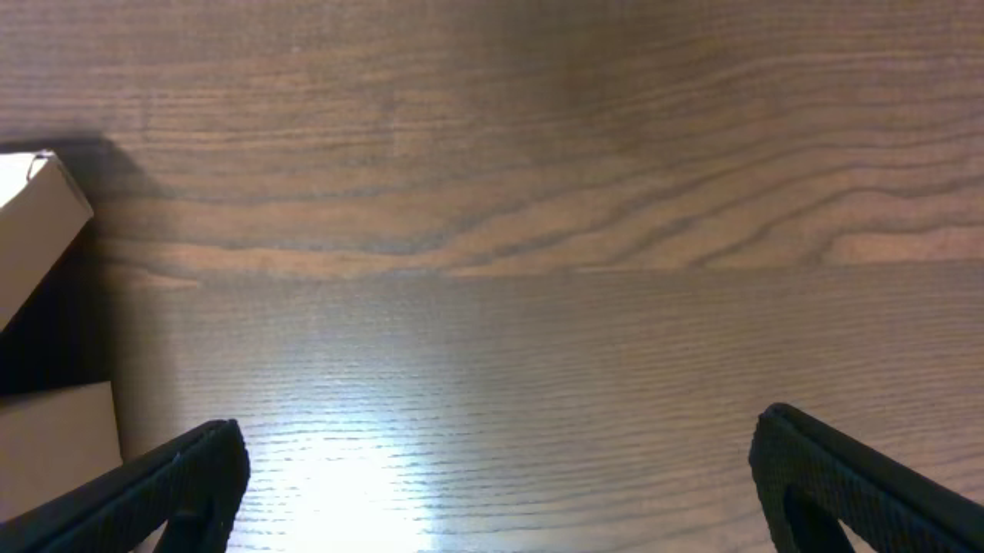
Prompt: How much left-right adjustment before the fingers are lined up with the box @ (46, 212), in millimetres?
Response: left: 229 millimetres

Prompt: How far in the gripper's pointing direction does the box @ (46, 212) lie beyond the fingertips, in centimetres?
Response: 17.2 centimetres

